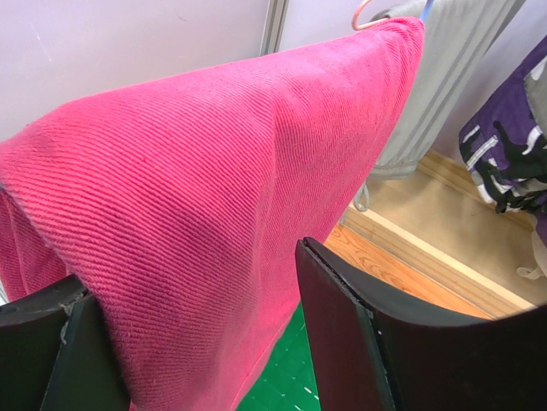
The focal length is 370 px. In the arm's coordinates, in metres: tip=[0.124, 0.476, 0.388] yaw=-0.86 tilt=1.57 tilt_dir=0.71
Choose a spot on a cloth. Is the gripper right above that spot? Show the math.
Cloth: at (171, 178)
Spot straight below the gripper: (225, 246)
Offset right in the image ≈ -0.018 m
Offset up in the image ≈ -0.015 m (as if seen from straight overhead; perspective puts the point's pixel above the landing spot)
Image right, in the arm's axes = (cos(yaw), sin(yaw)) = (cos(-0.86), sin(-0.86)) = (0.652, -0.758)
Image up, in the arm's axes = (-sin(yaw), cos(yaw)) = (0.758, 0.652)
Move = offset right × image right + offset up × image up = -0.018 × (0.652, -0.758) + (-0.015) × (0.758, 0.652) = (-0.023, 0.004) m
Target = tip + move = (0.124, 0.476) + (-0.023, 0.004) = (0.101, 0.480) m
Distance to move = √((-0.023)² + 0.004²) = 0.023 m
Lined up (within 0.02 m)? 0.023 ≥ 0.02, so no
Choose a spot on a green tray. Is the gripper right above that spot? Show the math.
Green tray: at (283, 390)
Spot straight below the gripper: (225, 246)
Offset right in the image ≈ 0.098 m
Offset up in the image ≈ 0.031 m (as if seen from straight overhead; perspective puts the point's pixel below the landing spot)
Image right, in the arm's axes = (cos(yaw), sin(yaw)) = (cos(-0.86), sin(-0.86)) = (0.652, -0.758)
Image up, in the arm's axes = (-sin(yaw), cos(yaw)) = (0.758, 0.652)
Move = offset right × image right + offset up × image up = 0.098 × (0.652, -0.758) + 0.031 × (0.758, 0.652) = (0.087, -0.054) m
Target = tip + move = (0.124, 0.476) + (0.087, -0.054) = (0.211, 0.422) m
Distance to move = √(0.087² + (-0.054)²) = 0.102 m
Lined up (within 0.02 m)? 0.102 ≥ 0.02, so no
